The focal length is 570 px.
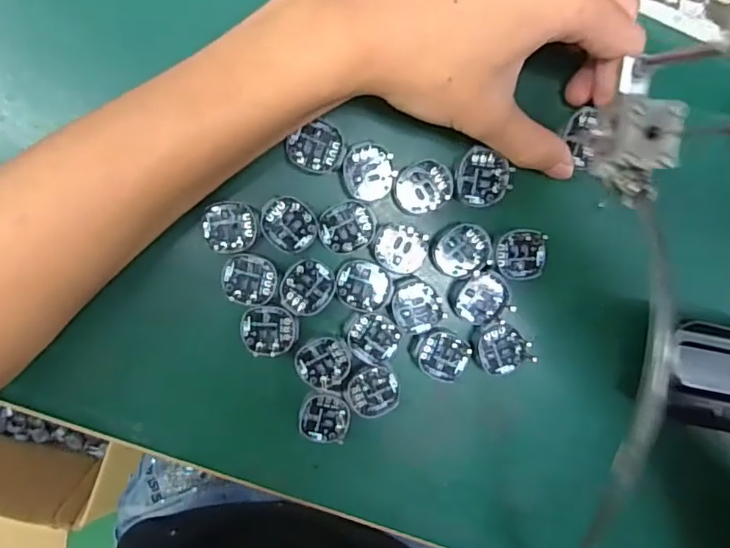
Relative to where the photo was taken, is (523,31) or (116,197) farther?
(523,31)

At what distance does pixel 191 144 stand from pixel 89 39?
0.099 m

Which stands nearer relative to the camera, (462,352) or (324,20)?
(324,20)

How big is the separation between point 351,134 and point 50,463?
37.85 inches

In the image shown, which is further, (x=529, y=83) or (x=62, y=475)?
(x=62, y=475)

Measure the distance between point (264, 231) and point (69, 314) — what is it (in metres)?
0.097

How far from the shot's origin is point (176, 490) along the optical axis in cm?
48.6

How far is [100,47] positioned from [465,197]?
0.189m

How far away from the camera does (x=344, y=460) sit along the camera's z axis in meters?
0.303

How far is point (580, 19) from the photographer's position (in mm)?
236

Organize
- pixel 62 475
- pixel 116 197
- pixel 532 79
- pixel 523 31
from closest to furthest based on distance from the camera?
1. pixel 116 197
2. pixel 523 31
3. pixel 532 79
4. pixel 62 475

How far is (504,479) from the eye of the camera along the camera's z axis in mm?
312

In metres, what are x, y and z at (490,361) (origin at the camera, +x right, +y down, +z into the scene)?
(0.064, 0.045, 0.294)

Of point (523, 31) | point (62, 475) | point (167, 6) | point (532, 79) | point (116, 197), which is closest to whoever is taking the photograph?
point (116, 197)

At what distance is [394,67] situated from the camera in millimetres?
233

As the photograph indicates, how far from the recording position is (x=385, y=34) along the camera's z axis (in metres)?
0.227

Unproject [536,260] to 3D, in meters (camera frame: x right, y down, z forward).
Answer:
(0.086, -0.006, 0.293)

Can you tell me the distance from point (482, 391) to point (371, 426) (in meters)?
0.063

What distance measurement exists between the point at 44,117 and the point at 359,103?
5.97 inches

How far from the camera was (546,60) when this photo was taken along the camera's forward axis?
0.963ft

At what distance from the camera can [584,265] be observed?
0.306 m

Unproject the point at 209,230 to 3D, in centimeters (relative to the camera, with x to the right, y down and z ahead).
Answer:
(-7.6, -2.1, 27.3)

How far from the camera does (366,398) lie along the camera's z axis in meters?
0.288
